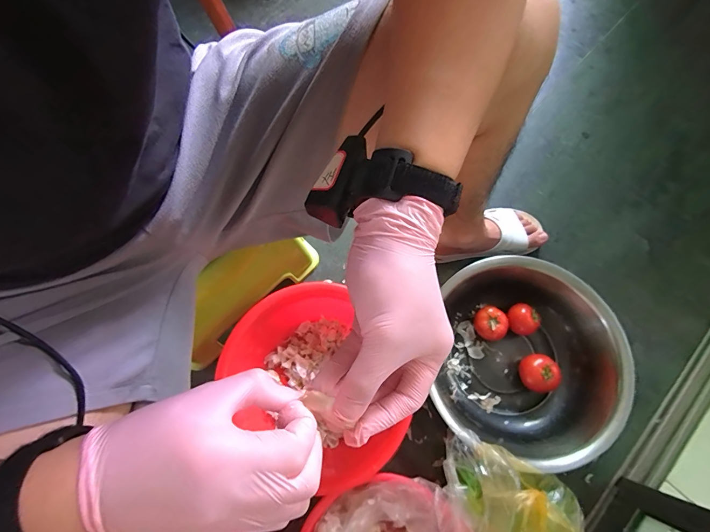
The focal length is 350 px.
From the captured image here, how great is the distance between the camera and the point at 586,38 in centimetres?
97.8

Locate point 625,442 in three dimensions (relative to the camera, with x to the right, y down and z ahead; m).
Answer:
(0.556, 0.363, 0.723)

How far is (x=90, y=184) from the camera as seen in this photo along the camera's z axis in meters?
0.258

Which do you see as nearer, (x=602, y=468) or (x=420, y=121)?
(x=420, y=121)

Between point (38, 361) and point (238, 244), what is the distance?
23.7 centimetres

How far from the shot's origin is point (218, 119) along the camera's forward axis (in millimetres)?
355

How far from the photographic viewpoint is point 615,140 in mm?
895

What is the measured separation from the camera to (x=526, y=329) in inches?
27.98

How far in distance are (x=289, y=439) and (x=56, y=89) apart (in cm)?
23.6

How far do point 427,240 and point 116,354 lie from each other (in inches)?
13.77

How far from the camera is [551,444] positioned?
0.630 meters

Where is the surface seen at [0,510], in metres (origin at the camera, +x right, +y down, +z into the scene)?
(-0.183, 0.126, 0.181)

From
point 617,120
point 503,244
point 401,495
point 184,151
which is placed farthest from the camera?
point 617,120

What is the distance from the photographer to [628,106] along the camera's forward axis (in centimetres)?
95.3

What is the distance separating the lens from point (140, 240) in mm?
340

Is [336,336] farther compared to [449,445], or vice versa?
[336,336]

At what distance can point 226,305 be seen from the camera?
70.3cm

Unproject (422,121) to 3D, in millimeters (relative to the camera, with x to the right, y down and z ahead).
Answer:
(44, -95, 229)

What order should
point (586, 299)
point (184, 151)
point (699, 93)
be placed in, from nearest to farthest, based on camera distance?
point (184, 151)
point (586, 299)
point (699, 93)

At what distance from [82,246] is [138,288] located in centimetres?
9.6

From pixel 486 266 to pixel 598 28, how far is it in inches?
33.33

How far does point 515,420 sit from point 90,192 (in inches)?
30.22

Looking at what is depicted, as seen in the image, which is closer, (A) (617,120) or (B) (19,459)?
(B) (19,459)
